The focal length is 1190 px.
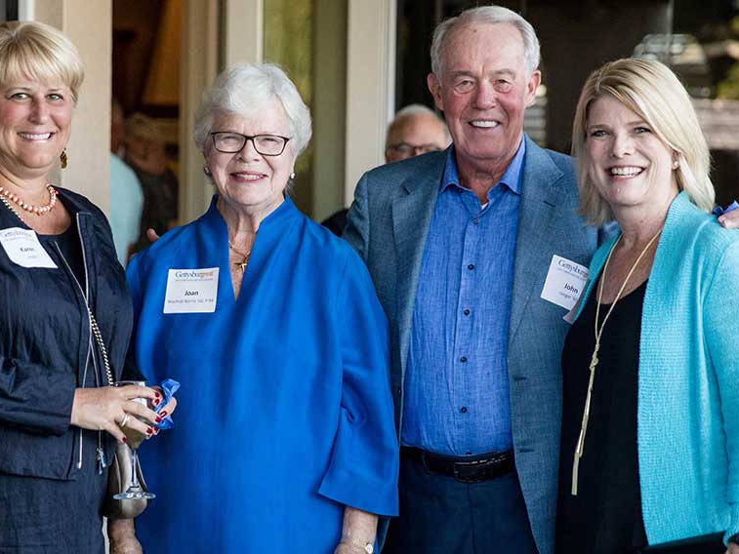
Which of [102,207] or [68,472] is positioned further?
[102,207]

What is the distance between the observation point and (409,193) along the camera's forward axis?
2944 millimetres

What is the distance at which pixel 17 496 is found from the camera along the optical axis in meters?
2.33

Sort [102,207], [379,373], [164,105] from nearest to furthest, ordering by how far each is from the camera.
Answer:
[379,373] → [102,207] → [164,105]

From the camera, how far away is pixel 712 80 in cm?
794

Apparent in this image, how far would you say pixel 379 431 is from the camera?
259 cm

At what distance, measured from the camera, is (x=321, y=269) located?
8.67 ft

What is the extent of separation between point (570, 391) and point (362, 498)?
49 cm

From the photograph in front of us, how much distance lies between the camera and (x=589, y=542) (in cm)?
237

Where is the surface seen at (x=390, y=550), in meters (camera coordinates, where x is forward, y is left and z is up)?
(2.85, -0.05, -0.66)

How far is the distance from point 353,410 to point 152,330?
19.0 inches

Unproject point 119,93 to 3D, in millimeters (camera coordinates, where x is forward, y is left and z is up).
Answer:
(9240, 1961, 1445)

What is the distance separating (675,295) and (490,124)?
75 centimetres

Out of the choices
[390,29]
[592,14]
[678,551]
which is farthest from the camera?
[592,14]

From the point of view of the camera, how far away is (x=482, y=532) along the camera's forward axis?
8.75 ft

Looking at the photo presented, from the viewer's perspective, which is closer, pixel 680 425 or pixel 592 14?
pixel 680 425

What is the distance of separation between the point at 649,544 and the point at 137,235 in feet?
15.8

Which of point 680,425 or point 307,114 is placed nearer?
point 680,425

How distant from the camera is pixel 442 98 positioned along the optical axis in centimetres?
294

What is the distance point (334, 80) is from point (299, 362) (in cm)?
378

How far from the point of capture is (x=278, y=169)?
265 centimetres

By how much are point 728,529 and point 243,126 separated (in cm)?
129

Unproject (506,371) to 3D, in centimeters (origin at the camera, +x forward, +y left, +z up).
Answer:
(269, -31, -21)
